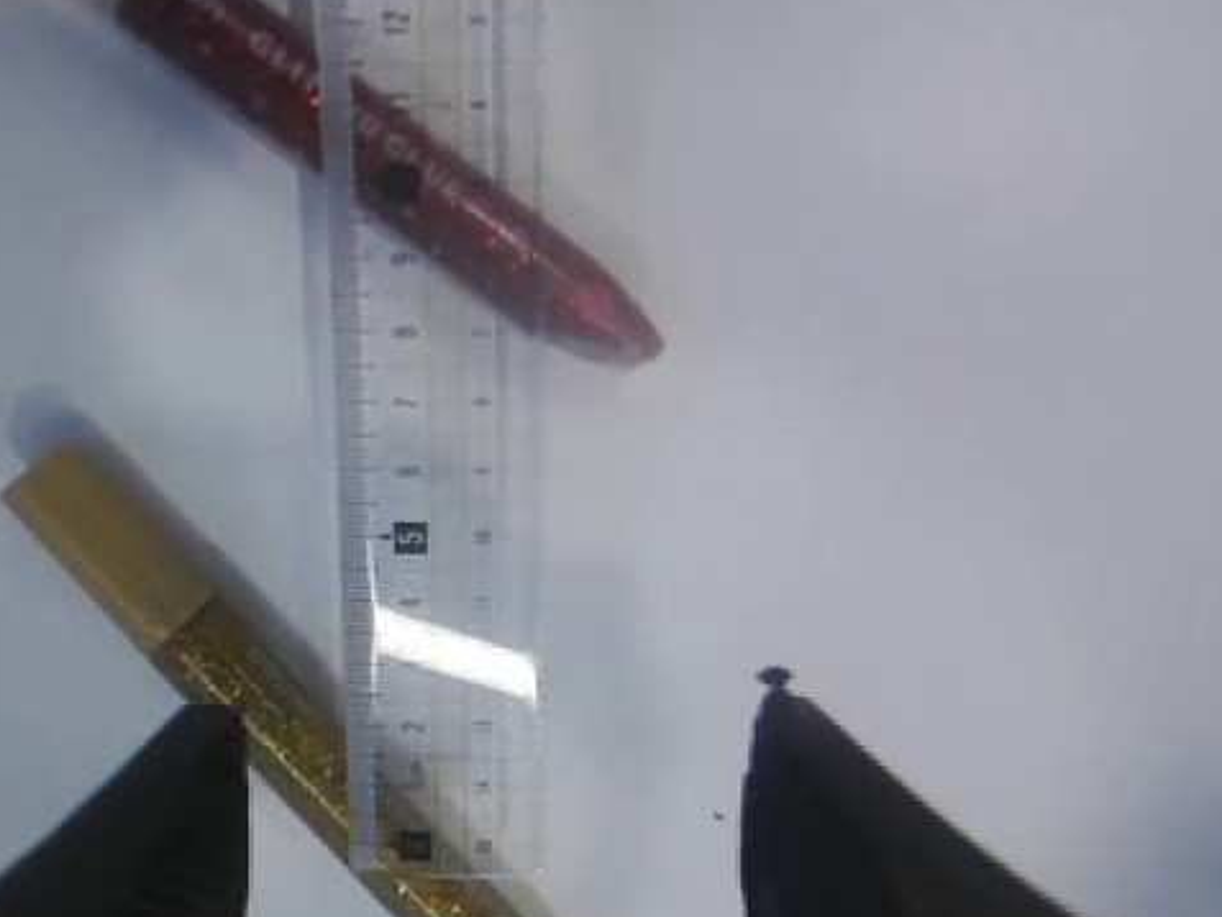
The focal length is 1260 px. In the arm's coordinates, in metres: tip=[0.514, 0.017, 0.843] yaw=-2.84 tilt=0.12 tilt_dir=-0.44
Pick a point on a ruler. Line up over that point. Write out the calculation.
Ruler: at (434, 372)
Spot straight below the gripper: (533, 525)
Error right in the image ~ -0.015 m
Error up in the image ~ 0.023 m
Image right, in the arm's axes = (cos(yaw), sin(yaw)) = (cos(-2.84), sin(-2.84)) = (-0.955, -0.297)
Image up, in the arm's axes = (-sin(yaw), cos(yaw)) = (0.297, -0.955)
Move = error right * image right + error up * image up = -0.015 * (-0.955, -0.297) + 0.023 * (0.297, -0.955) = (0.021, -0.018) m
Goal = tip + move = (0.514, 0.017) + (0.021, -0.018) = (0.535, -0.001) m
Distance to move = sqrt(0.021**2 + (-0.018)**2) = 0.028 m
Lined up to begin with (within 0.02 m)? 0.028 >= 0.02, so no
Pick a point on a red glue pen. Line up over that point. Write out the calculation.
Red glue pen: at (239, 47)
Spot straight below the gripper: (533, 525)
Error right in the image ~ -0.039 m
Error up in the image ~ 0.069 m
Image right, in the arm's axes = (cos(yaw), sin(yaw)) = (cos(-2.84), sin(-2.84)) = (-0.955, -0.297)
Image up, in the arm's axes = (-sin(yaw), cos(yaw)) = (0.297, -0.955)
Move = error right * image right + error up * image up = -0.039 * (-0.955, -0.297) + 0.069 * (0.297, -0.955) = (0.058, -0.054) m
Goal = tip + move = (0.514, 0.017) + (0.058, -0.054) = (0.572, -0.037) m
Distance to move = sqrt(0.058**2 + (-0.054)**2) = 0.079 m
Lined up to begin with (within 0.02 m)? 0.079 >= 0.02, so no
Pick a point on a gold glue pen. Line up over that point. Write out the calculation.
Gold glue pen: at (293, 731)
Spot straight below the gripper: (533, 525)
Error right in the image ~ -0.036 m
Error up in the image ~ -0.031 m
Image right, in the arm's axes = (cos(yaw), sin(yaw)) = (cos(-2.84), sin(-2.84)) = (-0.955, -0.297)
Image up, in the arm's axes = (-sin(yaw), cos(yaw)) = (0.297, -0.955)
Move = error right * image right + error up * image up = -0.036 * (-0.955, -0.297) + (-0.031) * (0.297, -0.955) = (0.025, 0.040) m
Goal = tip + move = (0.514, 0.017) + (0.025, 0.040) = (0.539, 0.057) m
Distance to move = sqrt(0.025**2 + 0.040**2) = 0.047 m
Lined up to begin with (within 0.02 m)? 0.047 >= 0.02, so no
